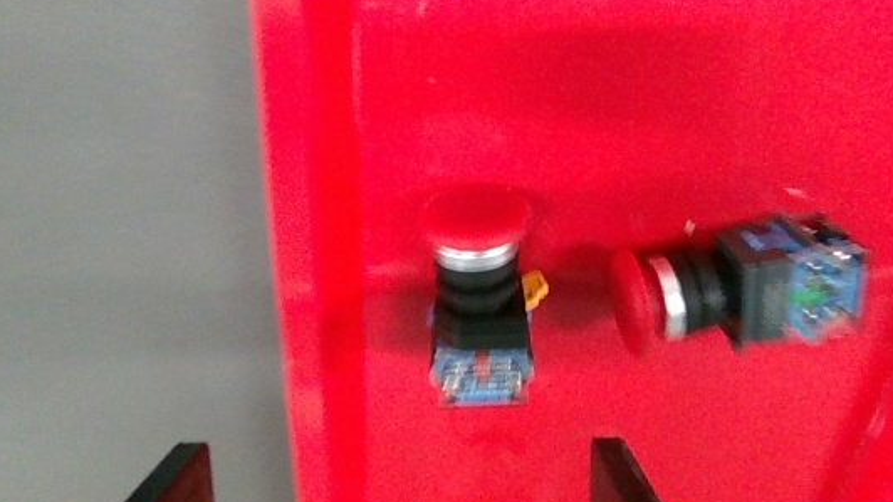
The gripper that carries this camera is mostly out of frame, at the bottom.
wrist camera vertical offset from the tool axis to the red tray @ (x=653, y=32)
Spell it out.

five inches up

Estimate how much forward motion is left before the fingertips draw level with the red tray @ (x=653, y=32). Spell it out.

two inches

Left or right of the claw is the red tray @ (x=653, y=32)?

right

